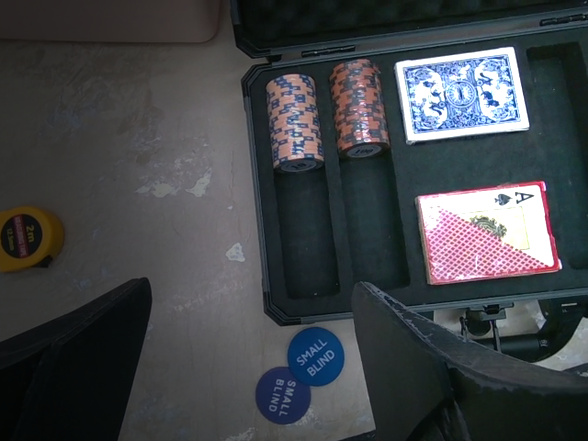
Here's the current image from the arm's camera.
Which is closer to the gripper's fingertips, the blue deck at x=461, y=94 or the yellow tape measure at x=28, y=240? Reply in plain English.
The blue deck is nearer.
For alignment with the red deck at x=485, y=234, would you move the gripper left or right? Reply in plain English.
Right, as far as I can tell.
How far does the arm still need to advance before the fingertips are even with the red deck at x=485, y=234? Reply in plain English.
10 cm along the approach axis.
